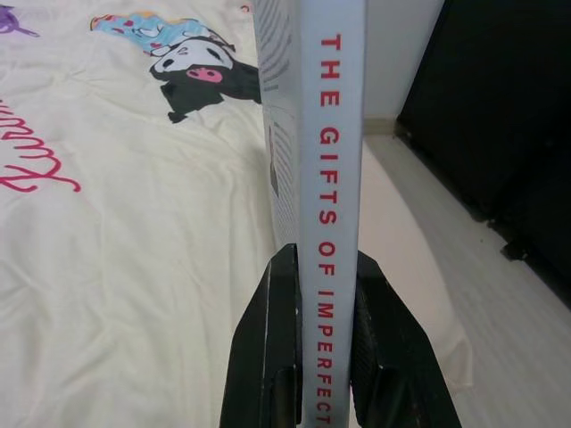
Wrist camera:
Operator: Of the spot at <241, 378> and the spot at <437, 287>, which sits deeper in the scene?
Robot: the spot at <437, 287>
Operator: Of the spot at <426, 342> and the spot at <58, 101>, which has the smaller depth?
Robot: the spot at <426, 342>
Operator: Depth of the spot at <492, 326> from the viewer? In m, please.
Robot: 0.799 m
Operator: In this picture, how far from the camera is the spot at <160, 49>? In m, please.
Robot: 0.454 m
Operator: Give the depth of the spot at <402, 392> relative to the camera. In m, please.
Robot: 0.063 m
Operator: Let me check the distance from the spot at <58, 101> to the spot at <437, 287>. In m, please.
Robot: 0.377 m
